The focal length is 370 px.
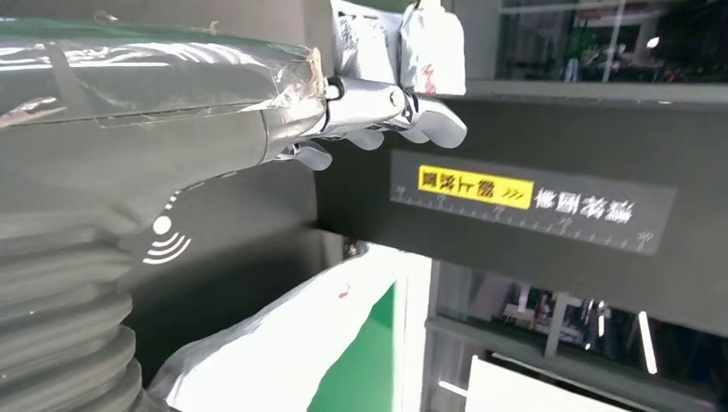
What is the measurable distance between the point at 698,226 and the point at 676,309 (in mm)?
64

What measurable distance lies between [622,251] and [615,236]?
0.47 inches

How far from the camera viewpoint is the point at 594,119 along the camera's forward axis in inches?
9.62

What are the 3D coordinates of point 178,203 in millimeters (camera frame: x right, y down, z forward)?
(-131, 0, 258)

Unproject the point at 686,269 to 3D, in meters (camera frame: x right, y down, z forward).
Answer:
(0.215, 0.044, 0.244)

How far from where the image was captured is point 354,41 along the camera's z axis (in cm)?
39.7

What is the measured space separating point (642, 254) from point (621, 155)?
0.07m

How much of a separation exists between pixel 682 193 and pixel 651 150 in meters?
0.03

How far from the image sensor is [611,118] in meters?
0.24

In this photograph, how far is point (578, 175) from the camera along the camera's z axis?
260mm

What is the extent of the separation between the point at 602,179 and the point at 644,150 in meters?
0.03

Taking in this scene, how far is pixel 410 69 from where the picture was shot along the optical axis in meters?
0.44

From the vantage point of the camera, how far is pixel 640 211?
0.811 ft

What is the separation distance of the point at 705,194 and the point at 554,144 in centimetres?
9.1

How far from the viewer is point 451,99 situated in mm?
292

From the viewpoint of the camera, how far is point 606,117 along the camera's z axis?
0.24 metres

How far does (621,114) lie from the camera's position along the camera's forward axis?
0.23m

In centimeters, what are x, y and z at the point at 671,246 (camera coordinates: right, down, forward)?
(20.5, 2.9, 24.5)
